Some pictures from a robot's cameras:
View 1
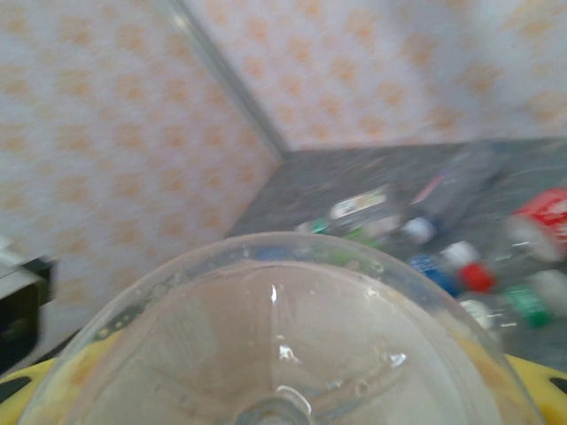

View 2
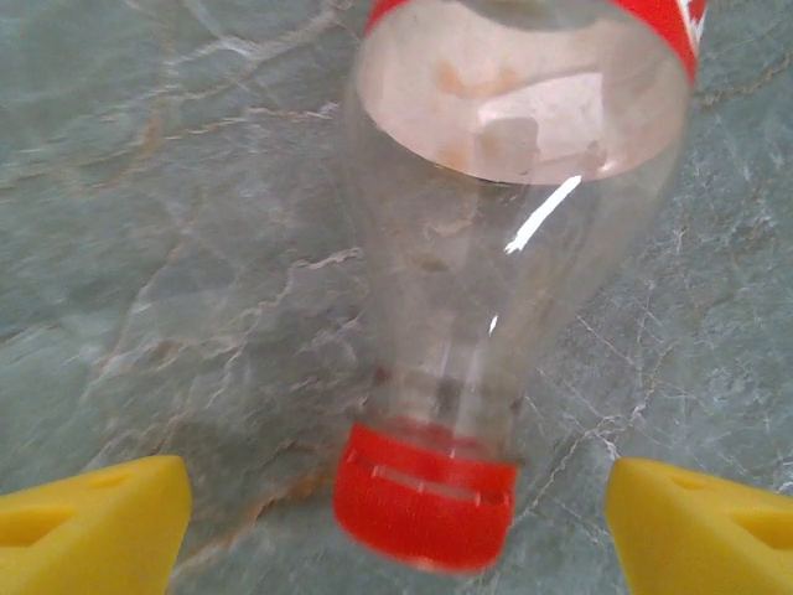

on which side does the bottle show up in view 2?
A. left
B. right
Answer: B
